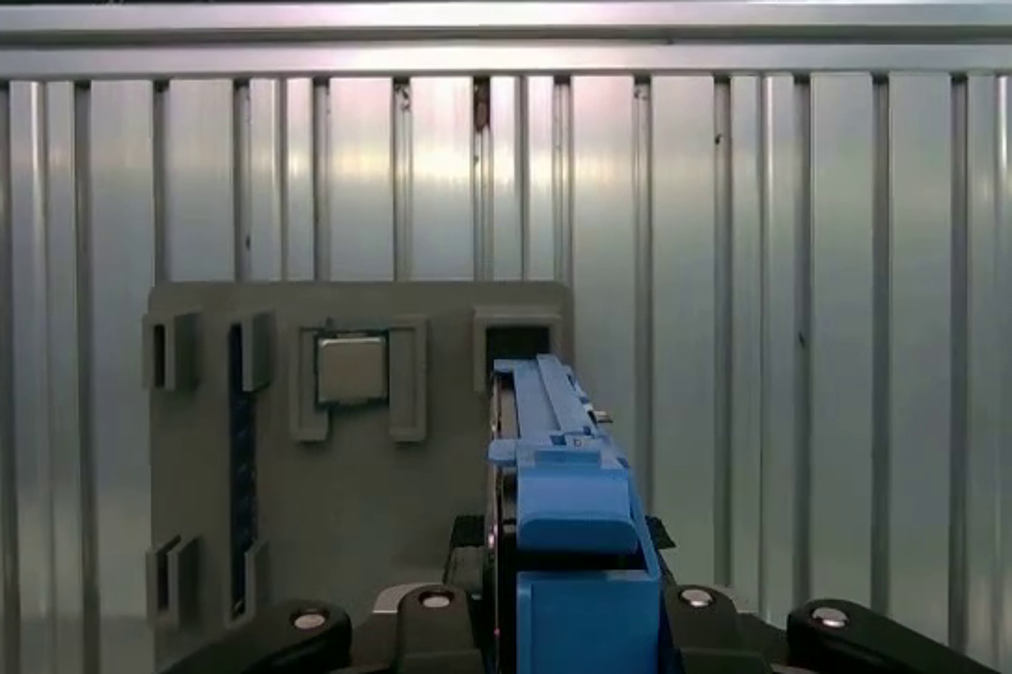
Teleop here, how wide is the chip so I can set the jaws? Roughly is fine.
3 centimeters
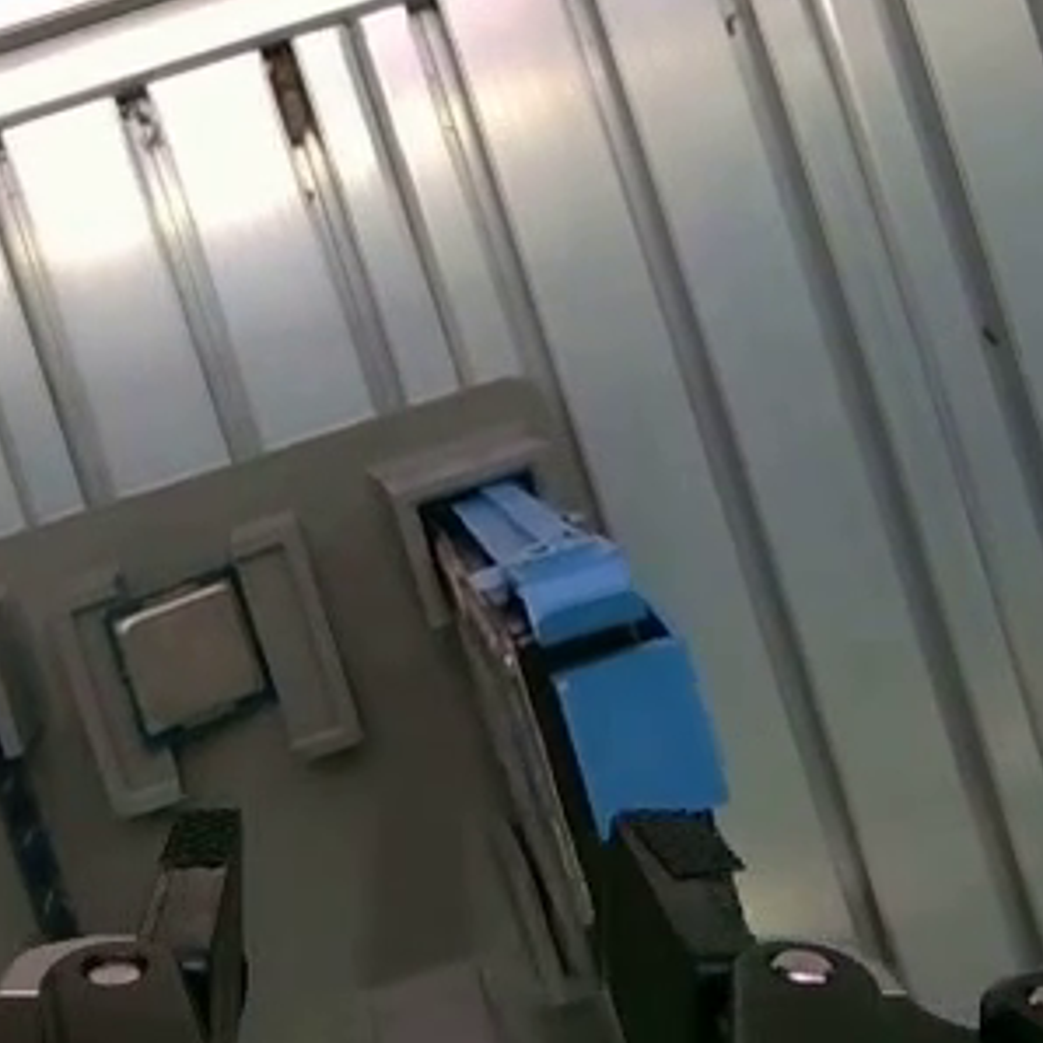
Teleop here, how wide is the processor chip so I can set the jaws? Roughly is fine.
3 centimeters
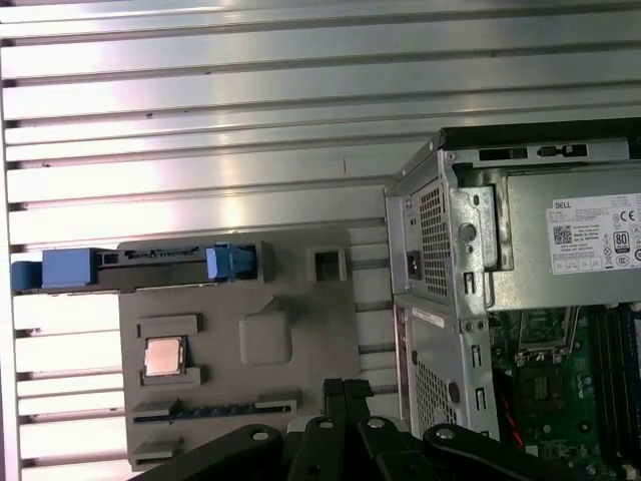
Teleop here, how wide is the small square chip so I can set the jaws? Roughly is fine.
3 centimeters
